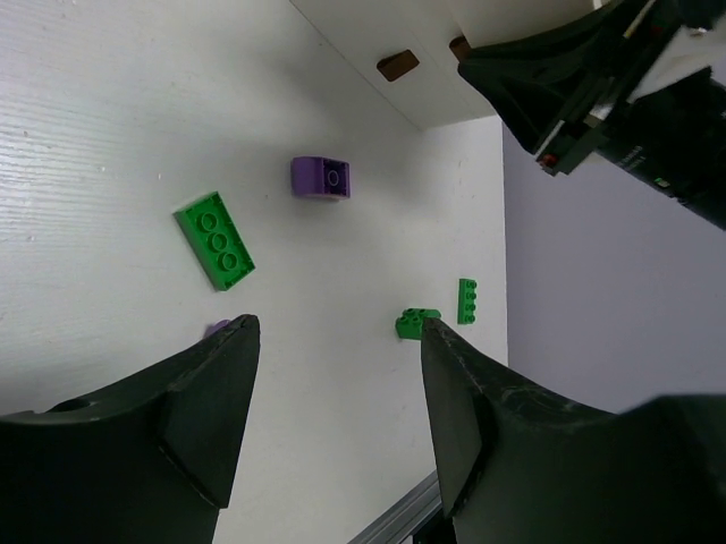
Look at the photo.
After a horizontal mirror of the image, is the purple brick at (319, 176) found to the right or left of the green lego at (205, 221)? left
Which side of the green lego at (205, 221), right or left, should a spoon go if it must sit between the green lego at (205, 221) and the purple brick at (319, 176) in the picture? right
